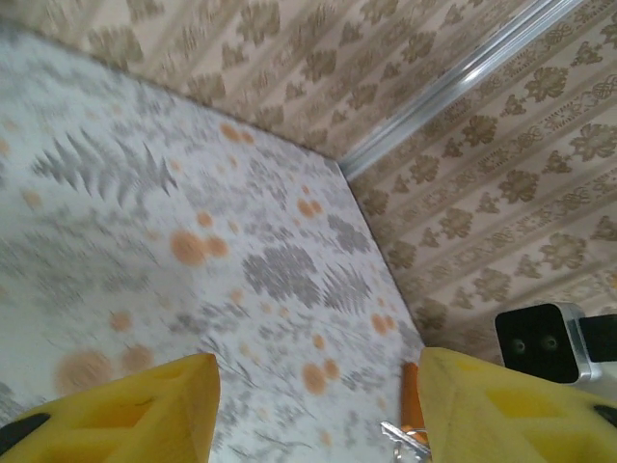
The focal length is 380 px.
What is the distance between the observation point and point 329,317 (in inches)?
21.85

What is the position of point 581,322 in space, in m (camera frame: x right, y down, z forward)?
(0.140, 0.047, 0.193)

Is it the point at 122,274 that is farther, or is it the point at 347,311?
the point at 347,311

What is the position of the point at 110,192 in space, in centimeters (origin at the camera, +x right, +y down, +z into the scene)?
(-21.2, -4.2, 39.2)

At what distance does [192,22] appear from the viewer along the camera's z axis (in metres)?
0.495

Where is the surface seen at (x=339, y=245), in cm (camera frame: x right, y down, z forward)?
(5.2, 2.5, 69.7)

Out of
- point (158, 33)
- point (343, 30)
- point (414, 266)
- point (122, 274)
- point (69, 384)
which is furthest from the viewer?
point (414, 266)

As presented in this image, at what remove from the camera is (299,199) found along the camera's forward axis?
678 mm

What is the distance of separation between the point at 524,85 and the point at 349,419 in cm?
67.7

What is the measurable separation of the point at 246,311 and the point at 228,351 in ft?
0.195

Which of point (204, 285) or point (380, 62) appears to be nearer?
point (204, 285)

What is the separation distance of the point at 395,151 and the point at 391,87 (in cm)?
16.1

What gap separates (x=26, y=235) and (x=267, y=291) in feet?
0.869

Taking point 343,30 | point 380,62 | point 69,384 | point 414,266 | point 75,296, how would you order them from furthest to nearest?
point 414,266 > point 380,62 > point 343,30 > point 75,296 > point 69,384

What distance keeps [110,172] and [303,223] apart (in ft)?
1.043

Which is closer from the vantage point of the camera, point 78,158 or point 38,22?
point 78,158

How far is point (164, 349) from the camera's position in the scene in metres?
0.345

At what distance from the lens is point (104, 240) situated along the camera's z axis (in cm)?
35.9

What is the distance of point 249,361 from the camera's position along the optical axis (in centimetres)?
40.9

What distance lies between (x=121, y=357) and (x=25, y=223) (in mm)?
139

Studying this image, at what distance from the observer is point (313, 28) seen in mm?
571

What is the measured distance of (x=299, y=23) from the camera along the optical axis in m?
0.555

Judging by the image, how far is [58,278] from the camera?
310mm
